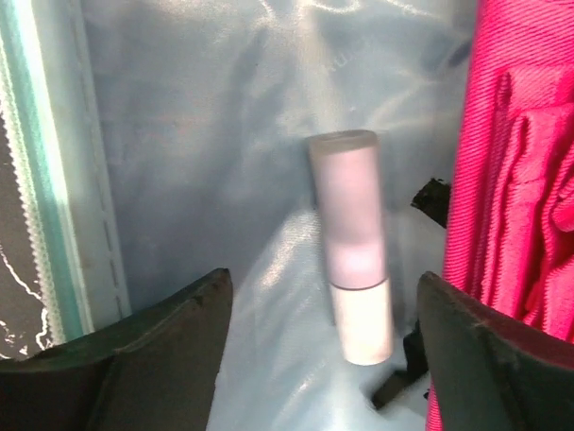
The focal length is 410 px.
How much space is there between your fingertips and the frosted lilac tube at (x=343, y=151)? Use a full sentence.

Distance from the claw tips to the frosted lilac tube is estimated at 5.9 centimeters.

